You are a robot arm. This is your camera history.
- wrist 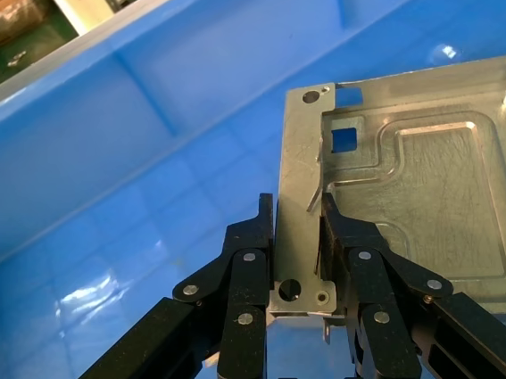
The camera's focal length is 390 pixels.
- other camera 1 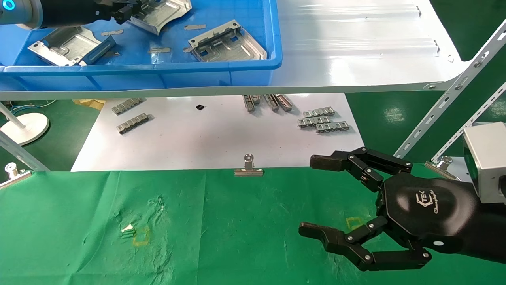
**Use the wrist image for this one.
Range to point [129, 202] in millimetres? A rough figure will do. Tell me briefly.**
The distance between the lens and point [129, 202] is 285 mm.

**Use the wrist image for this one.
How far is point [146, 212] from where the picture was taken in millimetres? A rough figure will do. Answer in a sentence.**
The distance between the camera and point [146, 212] comes out to 273 mm.

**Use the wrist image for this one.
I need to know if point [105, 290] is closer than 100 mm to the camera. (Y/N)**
N

